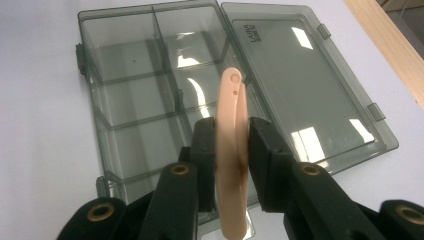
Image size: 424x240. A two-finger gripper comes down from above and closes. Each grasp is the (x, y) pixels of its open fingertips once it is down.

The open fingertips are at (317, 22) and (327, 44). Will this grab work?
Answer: Yes

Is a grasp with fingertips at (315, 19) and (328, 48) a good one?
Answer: Yes

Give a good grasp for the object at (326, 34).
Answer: [[302, 32], [341, 34]]

